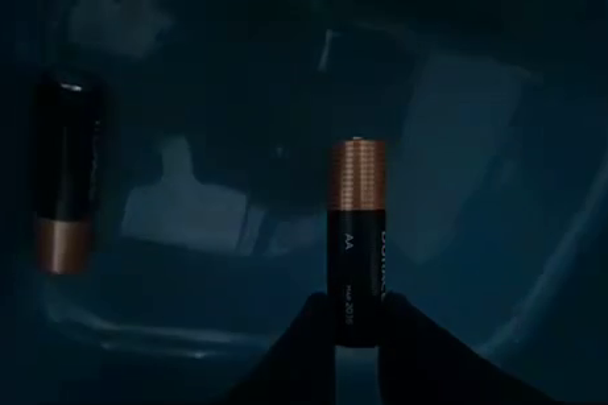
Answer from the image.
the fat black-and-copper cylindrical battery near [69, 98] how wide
Around 0.6 in, I'd say.
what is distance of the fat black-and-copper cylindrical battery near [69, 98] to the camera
About 4.0 in.
